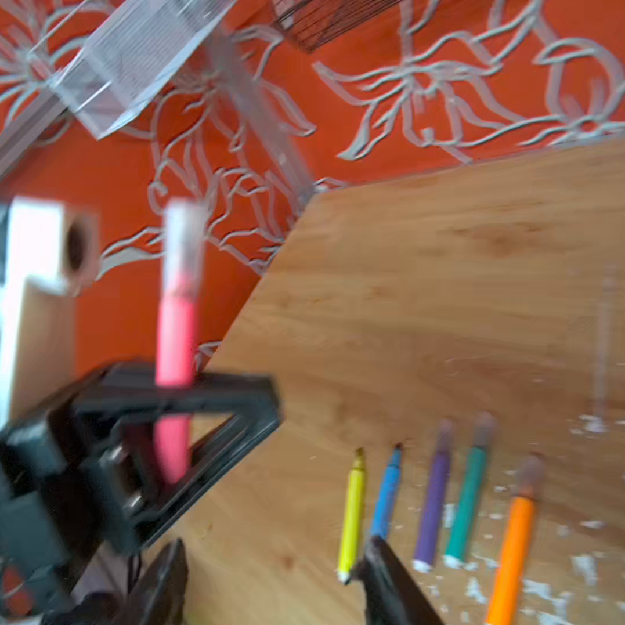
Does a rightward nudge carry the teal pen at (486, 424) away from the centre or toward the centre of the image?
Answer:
Away from the centre
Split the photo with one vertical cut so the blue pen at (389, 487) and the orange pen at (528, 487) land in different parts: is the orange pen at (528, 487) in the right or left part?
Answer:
Right
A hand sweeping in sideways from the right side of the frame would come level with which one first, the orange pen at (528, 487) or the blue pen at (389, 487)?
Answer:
The orange pen
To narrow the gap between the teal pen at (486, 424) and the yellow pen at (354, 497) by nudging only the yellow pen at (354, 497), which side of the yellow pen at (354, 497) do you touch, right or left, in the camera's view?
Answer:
Left
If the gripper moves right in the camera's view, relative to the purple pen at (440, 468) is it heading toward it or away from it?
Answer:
Toward it
